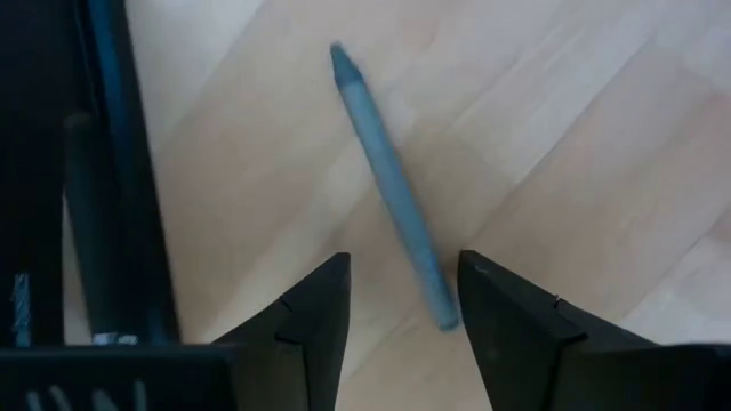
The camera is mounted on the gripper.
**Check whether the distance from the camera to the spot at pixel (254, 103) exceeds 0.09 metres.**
Yes

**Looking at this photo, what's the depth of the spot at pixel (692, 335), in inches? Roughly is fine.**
4 inches

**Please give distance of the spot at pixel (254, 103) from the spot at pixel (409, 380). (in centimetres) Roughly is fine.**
10 centimetres

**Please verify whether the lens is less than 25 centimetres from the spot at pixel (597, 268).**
Yes

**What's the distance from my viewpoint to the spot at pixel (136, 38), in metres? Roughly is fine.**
0.12 metres

